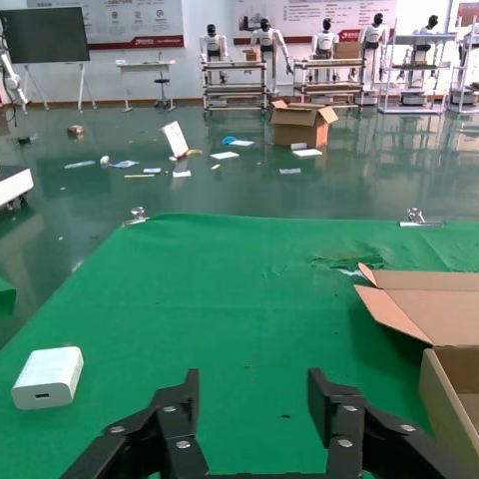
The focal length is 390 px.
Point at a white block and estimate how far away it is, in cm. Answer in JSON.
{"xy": [47, 377], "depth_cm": 40.3}
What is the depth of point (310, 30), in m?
5.19
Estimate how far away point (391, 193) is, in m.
2.84
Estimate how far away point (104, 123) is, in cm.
504.5
